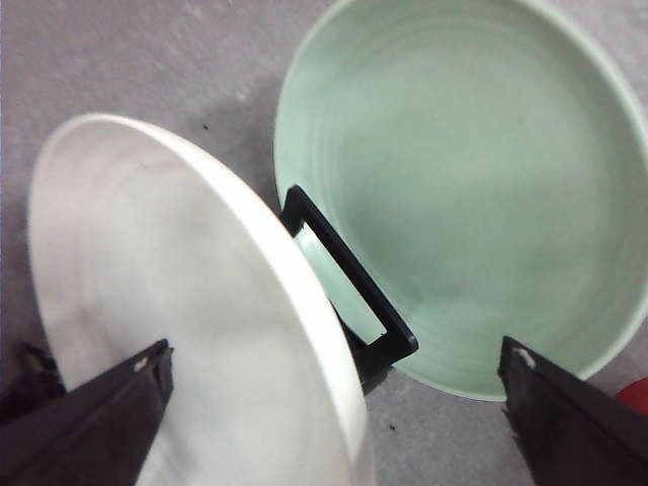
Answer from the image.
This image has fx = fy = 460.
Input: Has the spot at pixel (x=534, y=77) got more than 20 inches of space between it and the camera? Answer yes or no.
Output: no
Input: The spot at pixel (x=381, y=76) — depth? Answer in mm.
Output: 231 millimeters
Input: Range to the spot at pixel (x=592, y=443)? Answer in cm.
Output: 8.0 centimeters
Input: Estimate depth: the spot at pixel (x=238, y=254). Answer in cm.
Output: 15.9 centimeters
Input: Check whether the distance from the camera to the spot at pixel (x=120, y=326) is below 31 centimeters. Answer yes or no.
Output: yes
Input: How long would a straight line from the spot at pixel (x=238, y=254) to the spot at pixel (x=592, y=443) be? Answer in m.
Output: 0.115 meters
